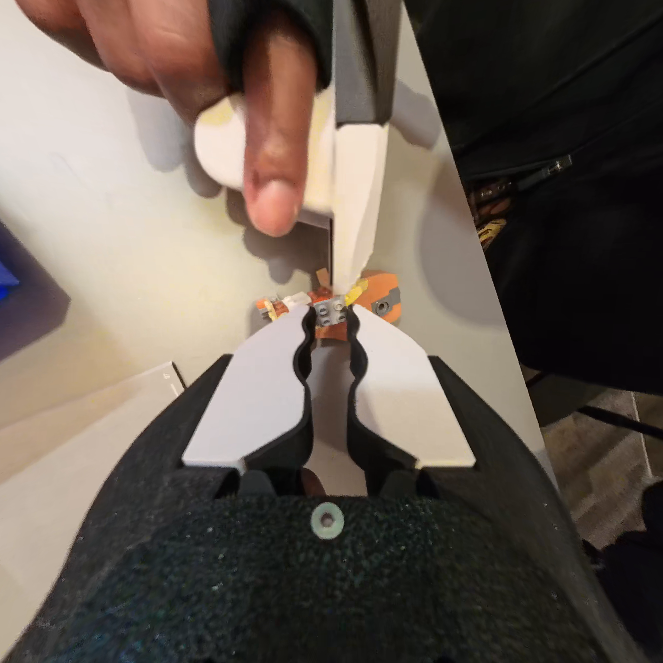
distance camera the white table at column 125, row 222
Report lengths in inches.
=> Approx. 6.6 in.
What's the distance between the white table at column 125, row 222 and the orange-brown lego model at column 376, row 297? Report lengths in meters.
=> Approx. 0.164 m.
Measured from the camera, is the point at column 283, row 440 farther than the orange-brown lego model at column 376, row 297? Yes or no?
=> No.
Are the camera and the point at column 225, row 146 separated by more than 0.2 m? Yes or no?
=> No.
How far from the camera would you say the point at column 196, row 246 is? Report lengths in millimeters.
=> Approx. 179 mm.
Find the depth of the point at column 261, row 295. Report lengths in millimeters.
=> Approx. 195 mm.
